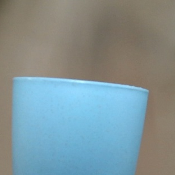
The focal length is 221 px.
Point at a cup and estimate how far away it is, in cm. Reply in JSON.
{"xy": [78, 165], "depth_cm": 9.6}
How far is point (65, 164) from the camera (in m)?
0.096
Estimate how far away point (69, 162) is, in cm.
9.6
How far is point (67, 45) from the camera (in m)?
0.791
